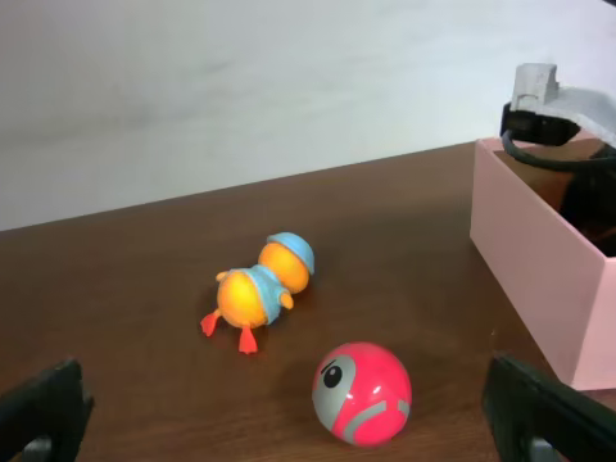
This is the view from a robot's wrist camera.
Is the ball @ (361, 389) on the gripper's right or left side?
To center on the ball @ (361, 389), the arm must translate right.
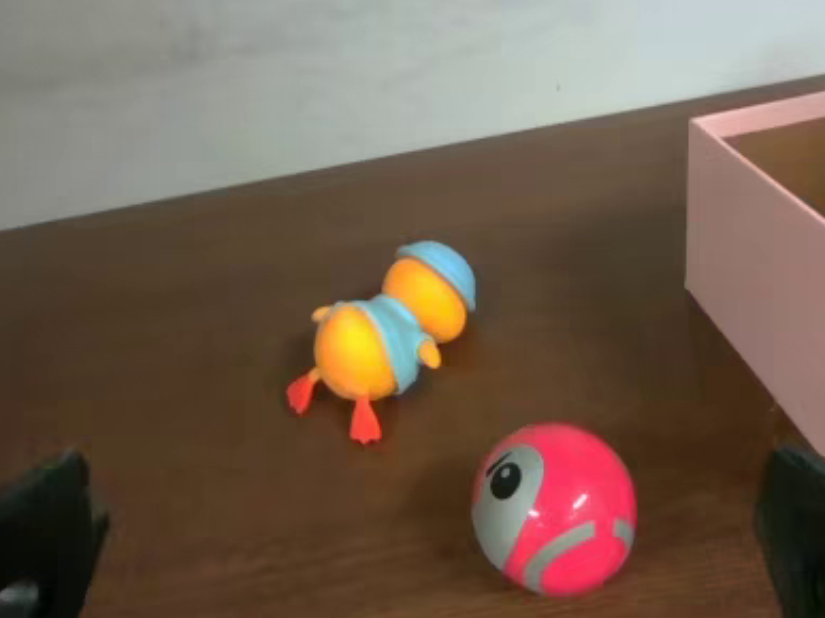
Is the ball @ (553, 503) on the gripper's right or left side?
To center on the ball @ (553, 503), the arm must translate right.
